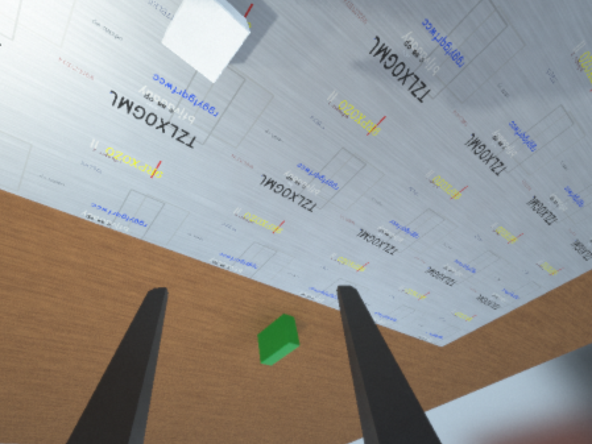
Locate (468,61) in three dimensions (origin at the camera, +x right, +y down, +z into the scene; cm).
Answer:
(15.3, -14.4, 31.4)

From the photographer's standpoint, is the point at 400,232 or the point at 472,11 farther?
the point at 400,232

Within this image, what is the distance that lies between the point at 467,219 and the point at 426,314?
0.241 metres

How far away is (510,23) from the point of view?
0.981 ft

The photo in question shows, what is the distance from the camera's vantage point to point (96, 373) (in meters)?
2.302

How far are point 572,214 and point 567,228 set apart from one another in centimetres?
3.2

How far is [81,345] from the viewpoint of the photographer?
2.023 meters

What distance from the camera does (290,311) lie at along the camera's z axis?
2184 mm

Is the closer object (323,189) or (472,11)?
(472,11)

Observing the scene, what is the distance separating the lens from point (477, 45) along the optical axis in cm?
30.6

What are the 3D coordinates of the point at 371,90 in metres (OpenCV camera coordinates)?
(0.067, -0.121, 0.312)

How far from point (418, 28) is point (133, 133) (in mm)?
263

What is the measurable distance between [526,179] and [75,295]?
202.2 centimetres

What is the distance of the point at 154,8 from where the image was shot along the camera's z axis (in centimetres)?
23.3

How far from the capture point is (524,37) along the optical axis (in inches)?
12.21

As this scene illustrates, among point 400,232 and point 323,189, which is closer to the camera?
point 323,189

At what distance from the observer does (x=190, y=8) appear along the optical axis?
0.667 ft

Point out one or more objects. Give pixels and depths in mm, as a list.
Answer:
- cube (206, 32): 214 mm
